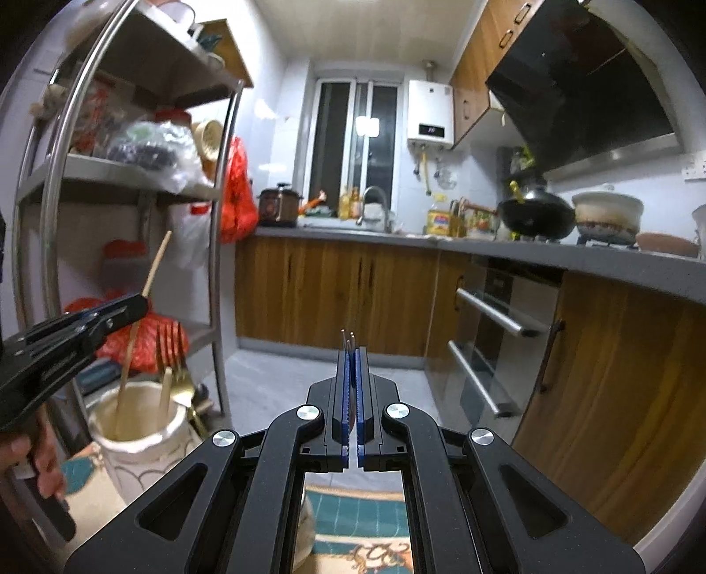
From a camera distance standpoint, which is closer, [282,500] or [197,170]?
[282,500]

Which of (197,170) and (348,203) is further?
(348,203)

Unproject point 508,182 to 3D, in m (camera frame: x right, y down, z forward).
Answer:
(1.024, -0.725, 1.481)

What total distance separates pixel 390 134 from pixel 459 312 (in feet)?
5.58

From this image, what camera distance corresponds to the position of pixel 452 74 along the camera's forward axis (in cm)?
154.9

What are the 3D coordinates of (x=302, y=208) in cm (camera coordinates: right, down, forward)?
(-41.2, -66.9, 209.0)

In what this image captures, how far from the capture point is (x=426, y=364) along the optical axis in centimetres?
154.9

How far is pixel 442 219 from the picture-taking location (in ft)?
5.56

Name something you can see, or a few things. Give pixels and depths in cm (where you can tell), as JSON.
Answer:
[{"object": "gold fork", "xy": [181, 387], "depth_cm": 15.7}, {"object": "holder", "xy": [136, 434]}, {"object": "steel shelf rack", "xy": [53, 186]}, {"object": "teal patterned cloth", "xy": [353, 525], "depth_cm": 18.3}]

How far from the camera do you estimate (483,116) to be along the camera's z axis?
3.767ft

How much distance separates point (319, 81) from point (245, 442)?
8.901ft

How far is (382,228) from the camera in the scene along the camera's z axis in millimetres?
1893

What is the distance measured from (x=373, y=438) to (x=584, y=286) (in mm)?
473

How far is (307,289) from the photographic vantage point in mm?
1556

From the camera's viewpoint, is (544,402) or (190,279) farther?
(190,279)

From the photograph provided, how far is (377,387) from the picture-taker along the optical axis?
0.10 metres

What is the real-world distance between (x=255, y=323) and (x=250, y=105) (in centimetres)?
144.1

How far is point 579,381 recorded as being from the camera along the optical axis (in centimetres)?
31.9
